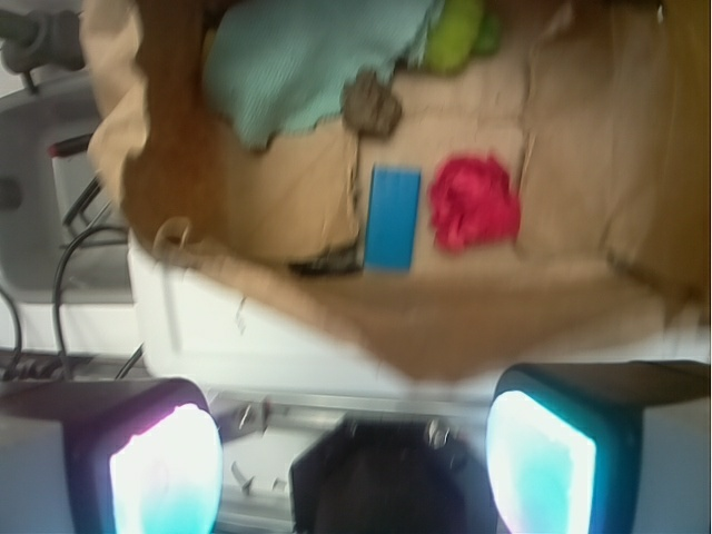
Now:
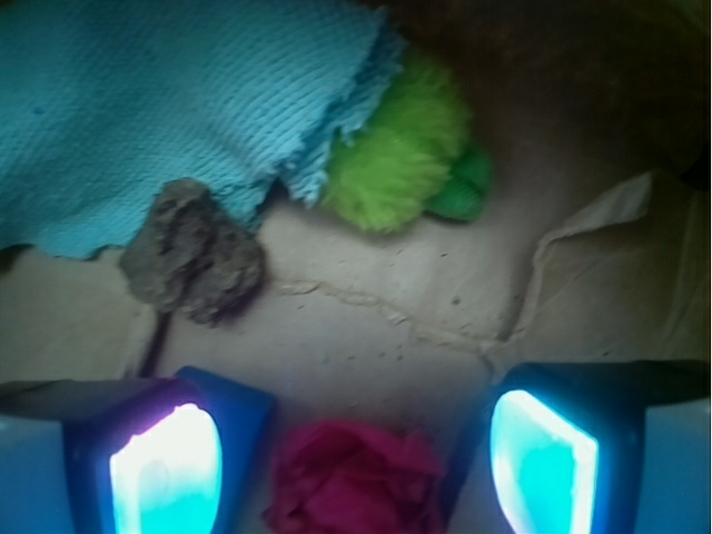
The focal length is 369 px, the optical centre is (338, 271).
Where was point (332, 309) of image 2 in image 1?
[436, 118]
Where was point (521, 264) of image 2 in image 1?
[527, 68]
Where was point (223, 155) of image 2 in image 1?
[372, 51]
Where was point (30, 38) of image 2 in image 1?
[278, 19]
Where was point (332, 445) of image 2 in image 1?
[453, 163]
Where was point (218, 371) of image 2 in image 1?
[387, 164]
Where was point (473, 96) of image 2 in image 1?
out of view
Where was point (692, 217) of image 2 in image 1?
[612, 20]
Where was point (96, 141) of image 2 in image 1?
[314, 62]
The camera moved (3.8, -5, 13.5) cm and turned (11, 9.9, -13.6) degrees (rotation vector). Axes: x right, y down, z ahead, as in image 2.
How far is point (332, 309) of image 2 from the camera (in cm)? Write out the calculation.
Match in image 1: (436, 118)
Lens distortion: small
Corrected for the turn = (436, 118) rotated by (-11, -9.9, 13.6) degrees = (389, 216)
Shift in y = 216 - 309 = -93 px
Pixels from centre = 216 - 271 = -55 px
Depth = (focal length × move down - pixels from centre × move ahead) / shift = (369 × (-5) - (-55) × 13.5) / (-93) = (-1845 - (-742.5)) / (-93) = -1102.5 / (-93) = 11.9 cm
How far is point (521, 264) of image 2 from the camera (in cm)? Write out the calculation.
Match in image 1: (527, 68)
Lens distortion: too large to triangulate
Depth ≈ 11.3 cm
